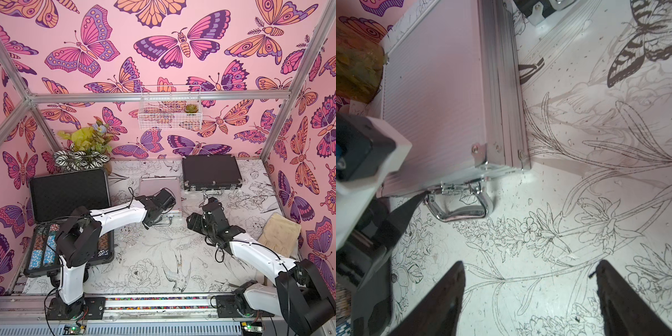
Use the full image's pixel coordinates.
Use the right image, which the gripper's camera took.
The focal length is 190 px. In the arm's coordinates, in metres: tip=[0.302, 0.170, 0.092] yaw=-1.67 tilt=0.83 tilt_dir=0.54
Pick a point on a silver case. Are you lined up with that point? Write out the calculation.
Silver case: pixel (440, 101)
Where the gripper would land if lowered straight down: (583, 242)
Offset right in the picture ~ -0.132 m
Offset up in the picture ~ 0.131 m
Picture right, in the arm's axes = (cos(yaw), sin(yaw)) = (cos(-1.67), sin(-1.67)) = (-0.099, -0.995)
Picture up, in the arm's axes = (-sin(yaw), cos(yaw)) = (0.995, -0.099)
Move = offset right * picture right + offset up * picture up = -0.132 * (-0.099, -0.995) + 0.131 * (0.995, -0.099) = (0.143, 0.118) m
Target = tip + move = (0.302, 0.170) + (0.143, 0.118) = (0.445, 0.288) m
Length of the move = sqrt(0.143**2 + 0.118**2) = 0.185 m
Lined up (within 0.02 m)? 0.185 >= 0.02, so no
